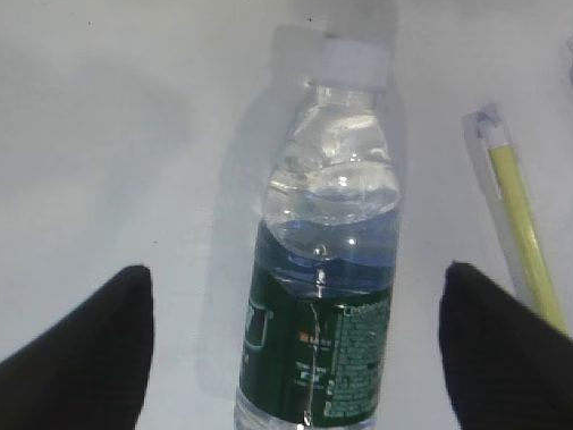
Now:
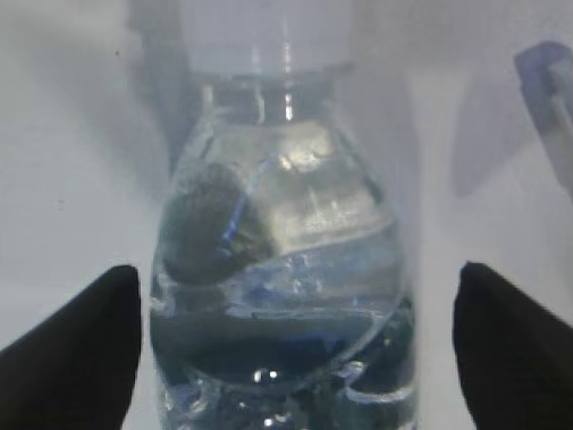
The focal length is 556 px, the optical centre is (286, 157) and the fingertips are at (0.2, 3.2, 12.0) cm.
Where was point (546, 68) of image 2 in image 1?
[476, 124]
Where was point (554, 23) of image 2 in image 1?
[481, 101]
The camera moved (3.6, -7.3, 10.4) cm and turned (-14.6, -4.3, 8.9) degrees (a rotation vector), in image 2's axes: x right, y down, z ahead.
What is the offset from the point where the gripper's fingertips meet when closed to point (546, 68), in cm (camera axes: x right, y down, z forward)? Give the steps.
Match in image 1: (476, 124)
Lens distortion: small
Without the rotation = (476, 124) rotated by (14.6, 4.3, -8.9) degrees = (517, -62)
Shift in y = -62 - 68 = -130 px
Pixels from centre = -62 - 157 = -219 px
Depth = (focal length · move down - pixels from centre · move ahead) / shift = (556 · (-7.3) - (-219) · 10.4) / (-130) = (-4058.8 - (-2277.6)) / (-130) = -1781.2 / (-130) = 13.7 cm
Right of the camera = (x - centre x) · depth / focal length = (546 - 286) · 13.7 / 556 = 6.4 cm
Down from the camera = (y - centre y) · depth / focal length = (68 - 157) · 13.7 / 556 = -2.2 cm
From the fingertips = (right, down, depth) - fingertips = (6.4, -2.2, 13.7) - (0.2, 3.2, 12.0) = (6.2, -5.4, 1.7) cm
Is that point where the fingertips would close? no
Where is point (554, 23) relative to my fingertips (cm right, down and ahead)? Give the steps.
Match in image 1: (481, 101)
Lens distortion: small
Without the rotation = (481, 101) rotated by (14.6, 4.3, -8.9) degrees = (521, -90)
Shift in y = -90 - 23 = -113 px
Pixels from centre = -90 - 157 = -247 px
Depth = (focal length · move down - pixels from centre · move ahead) / shift = (556 · (-7.3) - (-247) · 10.4) / (-113) = (-4058.8 - (-2568.8)) / (-113) = -1490 / (-113) = 13.2 cm
Right of the camera = (x - centre x) · depth / focal length = (554 - 286) · 13.2 / 556 = 6.4 cm
Down from the camera = (y - centre y) · depth / focal length = (23 - 157) · 13.2 / 556 = -3.2 cm
From the fingertips = (right, down, depth) - fingertips = (6.4, -3.2, 13.2) - (0.2, 3.2, 12.0) = (6.2, -6.4, 1.2) cm
Is that point where the fingertips would close? no
